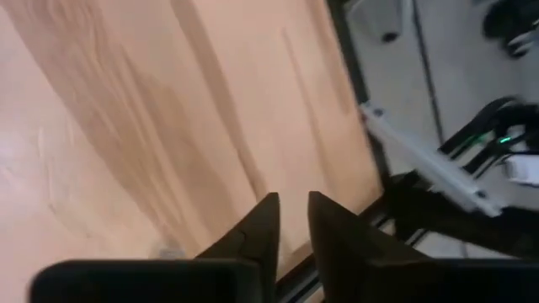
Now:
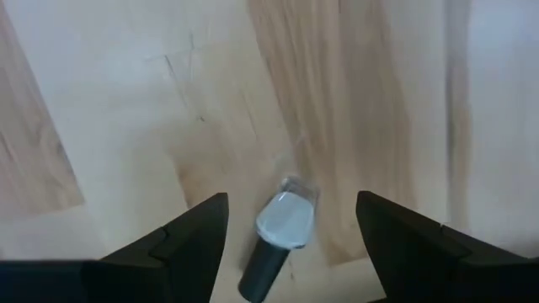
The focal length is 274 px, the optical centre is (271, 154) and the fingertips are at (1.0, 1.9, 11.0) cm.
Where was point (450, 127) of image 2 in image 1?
[255, 188]
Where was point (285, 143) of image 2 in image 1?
[153, 230]
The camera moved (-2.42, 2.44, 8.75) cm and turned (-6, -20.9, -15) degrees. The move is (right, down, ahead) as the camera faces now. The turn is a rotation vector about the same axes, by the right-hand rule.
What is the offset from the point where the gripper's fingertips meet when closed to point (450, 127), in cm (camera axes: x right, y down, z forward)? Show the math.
Match in image 1: (255, 188)
Lens distortion: small
Without the rotation = (255, 188) rotated by (6, 20.9, 15) degrees = (351, 168)
Disparity in x = 351 - 450 = -99 px
Pixels from centre = 351 - 271 = 80 px
Depth = (focal length * move right - pixels from centre * move ahead) / disparity = (274 * (-2.42) - 80 * 8.75) / (-99) = (-663.08 - 700) / (-99) = -1363.08 / (-99) = 13.8 cm
Right of the camera ≈ 9.2 cm
Down from the camera ≈ -1.4 cm
From the fingertips = (right, down, depth) - fingertips = (9.2, -1.4, 13.8) - (1.0, 1.9, 11.0) = (8.2, -3.3, 2.8) cm
Between the fingers? no
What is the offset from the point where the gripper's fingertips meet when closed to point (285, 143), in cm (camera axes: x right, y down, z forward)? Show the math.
Match in image 1: (153, 230)
Lens distortion: small
Without the rotation = (153, 230) rotated by (6, 20.9, 15) degrees = (250, 177)
Disparity in x = 250 - 285 = -35 px
Pixels from centre = 250 - 271 = -21 px
Depth = (focal length * move right - pixels from centre * move ahead) / disparity = (274 * (-2.42) - (-21) * 8.75) / (-35) = (-663.08 - (-183.75)) / (-35) = -479.33 / (-35) = 13.7 cm
Right of the camera = (x - centre x) * depth / focal length = (285 - 271) * 13.7 / 274 = 0.7 cm
Down from the camera = (y - centre y) * depth / focal length = (143 - 154) * 13.7 / 274 = -0.5 cm
From the fingertips = (right, down, depth) - fingertips = (0.7, -0.5, 13.7) - (1.0, 1.9, 11.0) = (-0.3, -2.4, 2.7) cm
Between the fingers? no
